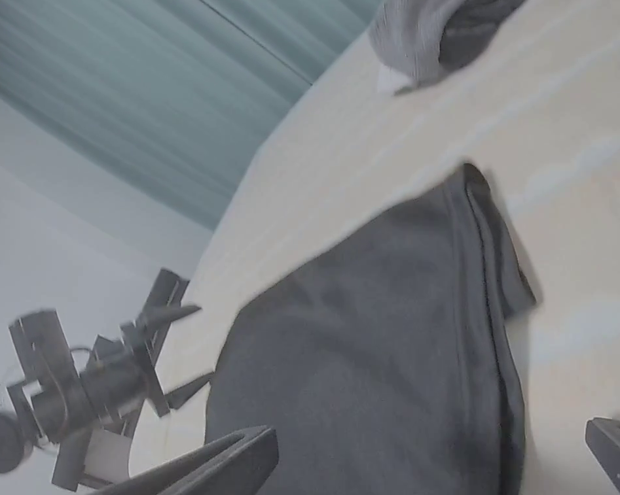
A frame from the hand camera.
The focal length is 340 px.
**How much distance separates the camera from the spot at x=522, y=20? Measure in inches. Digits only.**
9.0

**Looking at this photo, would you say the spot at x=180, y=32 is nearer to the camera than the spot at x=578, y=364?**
nope

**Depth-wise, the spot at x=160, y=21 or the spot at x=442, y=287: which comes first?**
spot at x=442, y=287

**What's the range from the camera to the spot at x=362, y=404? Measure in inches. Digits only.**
6.4

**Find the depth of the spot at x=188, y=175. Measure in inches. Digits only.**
95.9

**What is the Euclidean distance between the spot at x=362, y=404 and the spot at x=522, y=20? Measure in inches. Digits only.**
13.1

